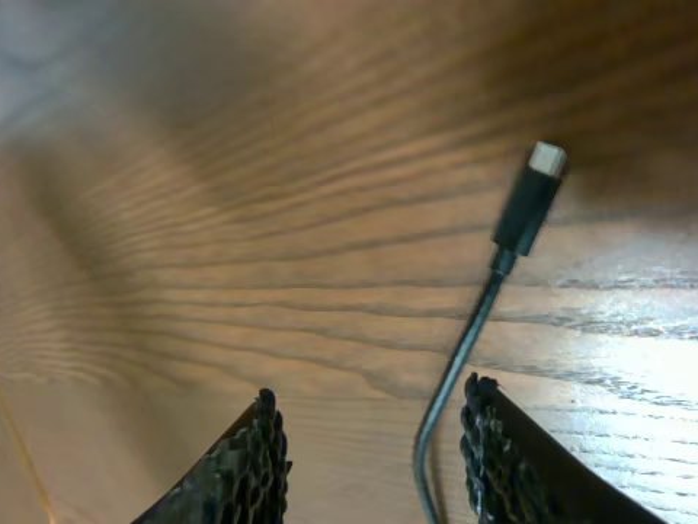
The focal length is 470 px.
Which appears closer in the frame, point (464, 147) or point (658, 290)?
point (658, 290)

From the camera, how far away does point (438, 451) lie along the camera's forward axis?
0.597 feet

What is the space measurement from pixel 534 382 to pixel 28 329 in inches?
20.72

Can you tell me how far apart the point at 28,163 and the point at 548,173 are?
1.227 ft

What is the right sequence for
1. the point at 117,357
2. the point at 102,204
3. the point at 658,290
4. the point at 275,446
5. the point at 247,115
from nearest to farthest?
the point at 275,446
the point at 658,290
the point at 247,115
the point at 102,204
the point at 117,357

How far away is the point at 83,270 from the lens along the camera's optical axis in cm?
35.0

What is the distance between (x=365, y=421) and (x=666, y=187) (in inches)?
5.68

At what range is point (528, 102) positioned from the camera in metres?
0.12

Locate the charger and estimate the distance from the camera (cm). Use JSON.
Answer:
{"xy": [519, 219], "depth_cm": 12.6}

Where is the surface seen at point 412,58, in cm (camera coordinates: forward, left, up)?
(13.9, -1.9, 6.0)

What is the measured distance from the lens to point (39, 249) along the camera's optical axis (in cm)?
39.5

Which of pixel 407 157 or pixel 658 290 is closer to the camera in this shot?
pixel 658 290

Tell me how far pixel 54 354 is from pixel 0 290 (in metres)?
0.12

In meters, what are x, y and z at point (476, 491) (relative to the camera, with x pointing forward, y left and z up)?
(0.096, -0.026, -0.047)

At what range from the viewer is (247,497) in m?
0.08

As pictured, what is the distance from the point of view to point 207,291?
0.25 m

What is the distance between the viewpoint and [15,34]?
11.75 inches

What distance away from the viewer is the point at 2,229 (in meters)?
0.45
